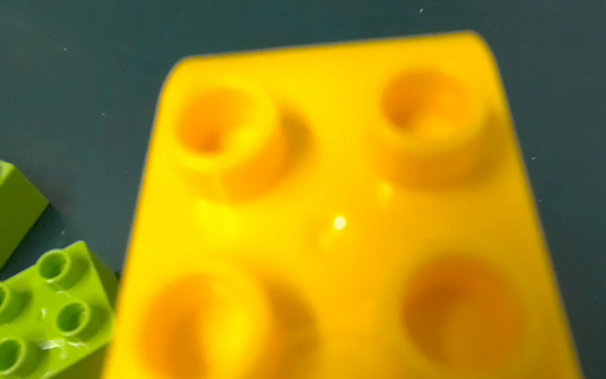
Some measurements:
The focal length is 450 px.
| the spot at 326,136 distance from viewpoint | 66 mm |
| the spot at 34,103 z distance from camera | 195 mm |
| farther object (the spot at 67,147 | the spot at 269,173) | the spot at 67,147 |
| lens-to-spot at 77,364 distance | 113 mm |
| the spot at 60,81 camera distance | 201 mm |
| camera range to the spot at 364,158 | 64 mm |
